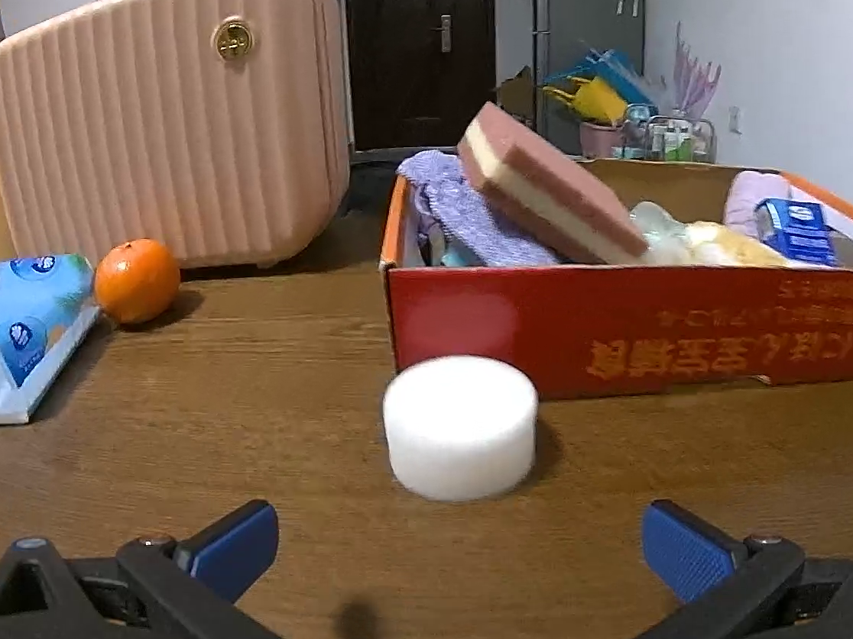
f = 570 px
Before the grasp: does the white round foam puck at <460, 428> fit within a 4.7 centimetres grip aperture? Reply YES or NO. NO
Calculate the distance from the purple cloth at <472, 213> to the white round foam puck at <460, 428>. about 13.0 centimetres
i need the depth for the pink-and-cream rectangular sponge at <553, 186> about 26.5 centimetres
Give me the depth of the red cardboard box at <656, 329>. about 25.1 centimetres
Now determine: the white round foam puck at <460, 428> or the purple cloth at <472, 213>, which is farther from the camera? the purple cloth
